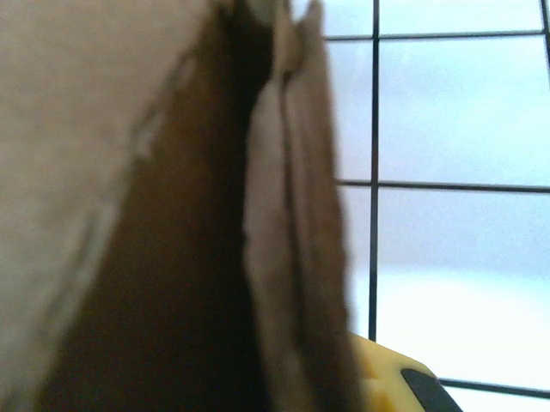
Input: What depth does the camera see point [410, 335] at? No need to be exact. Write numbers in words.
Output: Seventeen centimetres
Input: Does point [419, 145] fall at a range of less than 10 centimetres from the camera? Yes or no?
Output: No
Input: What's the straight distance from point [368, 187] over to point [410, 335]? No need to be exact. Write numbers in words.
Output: Eight centimetres
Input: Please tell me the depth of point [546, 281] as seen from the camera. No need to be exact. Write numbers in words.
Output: Seventeen centimetres
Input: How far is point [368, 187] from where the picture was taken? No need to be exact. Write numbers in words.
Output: Nineteen centimetres
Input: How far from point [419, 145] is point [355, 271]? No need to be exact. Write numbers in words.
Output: Eight centimetres
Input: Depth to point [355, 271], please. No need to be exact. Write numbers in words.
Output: Eighteen centimetres
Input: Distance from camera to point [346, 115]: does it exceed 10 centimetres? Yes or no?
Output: Yes
